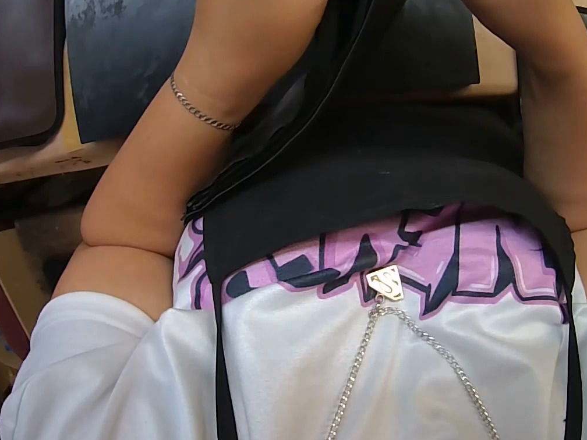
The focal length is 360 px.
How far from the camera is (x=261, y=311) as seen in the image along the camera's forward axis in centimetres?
16.6

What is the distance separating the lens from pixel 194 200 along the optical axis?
22.0 cm

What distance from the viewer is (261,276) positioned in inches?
7.15

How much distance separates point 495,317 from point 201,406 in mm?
149

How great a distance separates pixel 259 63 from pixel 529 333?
7.78 inches

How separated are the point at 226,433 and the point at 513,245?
173 millimetres

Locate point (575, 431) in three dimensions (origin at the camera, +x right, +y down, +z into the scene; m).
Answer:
(0.132, 0.110, 0.111)

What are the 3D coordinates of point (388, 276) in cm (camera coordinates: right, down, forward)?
(5.0, 3.1, 18.6)

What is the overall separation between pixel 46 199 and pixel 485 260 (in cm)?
141.6

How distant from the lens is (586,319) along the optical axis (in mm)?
154

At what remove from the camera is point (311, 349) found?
15.7 cm

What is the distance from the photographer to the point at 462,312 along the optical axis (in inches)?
6.29

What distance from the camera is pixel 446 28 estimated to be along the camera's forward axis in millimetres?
262

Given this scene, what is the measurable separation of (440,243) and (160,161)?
16.9 centimetres

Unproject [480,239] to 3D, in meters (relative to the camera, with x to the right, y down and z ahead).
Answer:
(0.098, 0.012, 0.171)

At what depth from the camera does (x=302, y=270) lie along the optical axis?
0.589ft

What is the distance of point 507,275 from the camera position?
0.528 ft

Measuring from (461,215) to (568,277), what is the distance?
0.268 feet
